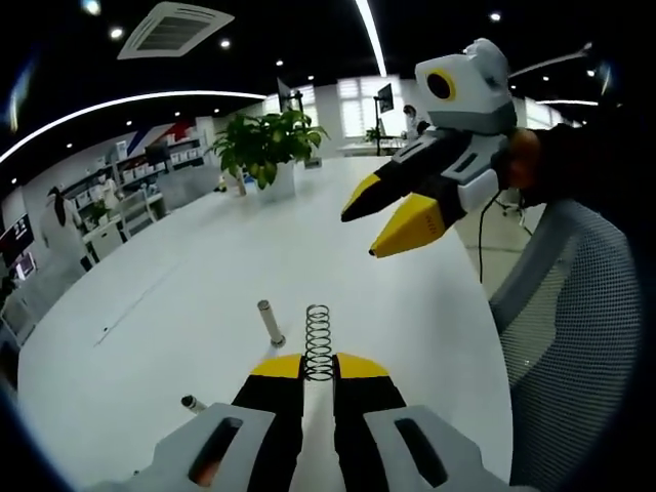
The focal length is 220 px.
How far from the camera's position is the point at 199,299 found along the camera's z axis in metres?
0.297

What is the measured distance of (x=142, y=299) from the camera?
30.6cm

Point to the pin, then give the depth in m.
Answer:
[271, 322], 0.198 m

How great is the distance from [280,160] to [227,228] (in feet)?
0.923

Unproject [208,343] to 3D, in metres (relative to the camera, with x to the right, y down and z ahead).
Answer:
(-0.140, 0.109, 0.221)

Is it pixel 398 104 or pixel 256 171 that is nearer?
pixel 256 171

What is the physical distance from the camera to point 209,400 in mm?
155

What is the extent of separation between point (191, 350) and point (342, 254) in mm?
273

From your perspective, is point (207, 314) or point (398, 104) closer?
point (207, 314)

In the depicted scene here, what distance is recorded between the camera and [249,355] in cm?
20.6

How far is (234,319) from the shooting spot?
0.256 m

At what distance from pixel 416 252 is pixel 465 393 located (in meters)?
0.245

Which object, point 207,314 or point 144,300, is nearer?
point 207,314

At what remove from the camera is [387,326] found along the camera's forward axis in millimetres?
221

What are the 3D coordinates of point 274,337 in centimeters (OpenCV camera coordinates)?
(-5.1, 8.6, 21.0)

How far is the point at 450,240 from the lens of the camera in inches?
14.17

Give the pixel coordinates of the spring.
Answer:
(319, 341)

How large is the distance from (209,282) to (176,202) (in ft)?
6.675

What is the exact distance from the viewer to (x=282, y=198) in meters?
0.734
